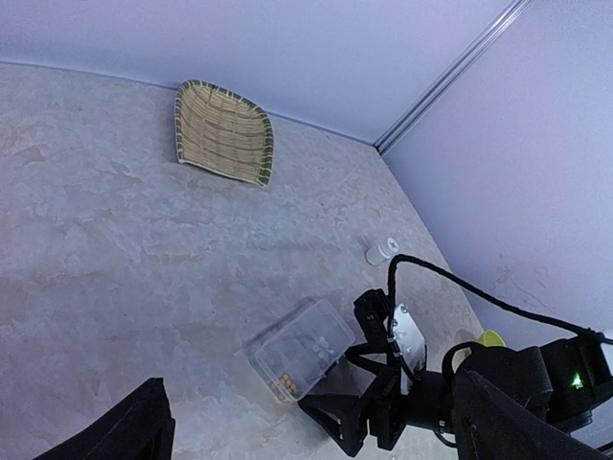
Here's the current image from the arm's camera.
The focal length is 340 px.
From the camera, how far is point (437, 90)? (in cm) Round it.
The camera is 81 cm from point (437, 90).
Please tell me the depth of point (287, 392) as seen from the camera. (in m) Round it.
Roughly 0.32 m from the viewpoint.
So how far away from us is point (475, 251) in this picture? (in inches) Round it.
30 in, roughly.
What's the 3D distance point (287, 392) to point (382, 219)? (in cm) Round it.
The distance is about 42 cm.
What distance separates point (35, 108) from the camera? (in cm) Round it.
31 cm from the camera.
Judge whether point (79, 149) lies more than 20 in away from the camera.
No.
